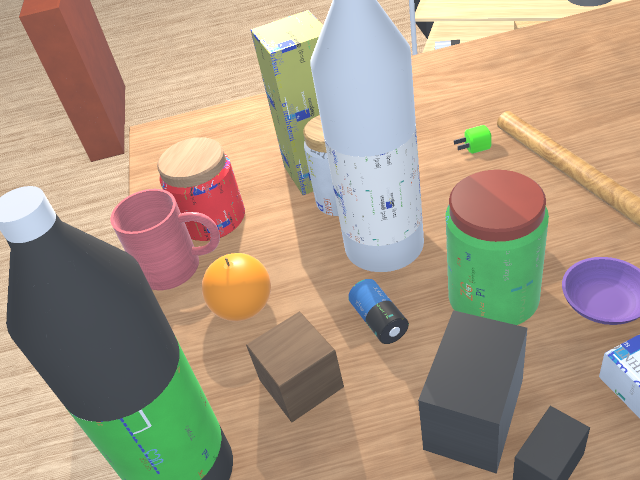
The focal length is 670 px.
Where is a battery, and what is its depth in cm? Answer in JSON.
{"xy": [378, 311], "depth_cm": 63.3}
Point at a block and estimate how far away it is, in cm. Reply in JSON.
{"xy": [296, 365], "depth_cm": 57.1}
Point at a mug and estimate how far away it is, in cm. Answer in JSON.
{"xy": [163, 241], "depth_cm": 70.1}
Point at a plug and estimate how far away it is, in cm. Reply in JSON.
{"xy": [475, 139], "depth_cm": 81.0}
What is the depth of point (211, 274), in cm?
66.3
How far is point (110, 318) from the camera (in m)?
0.40
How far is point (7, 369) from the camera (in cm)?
152.9
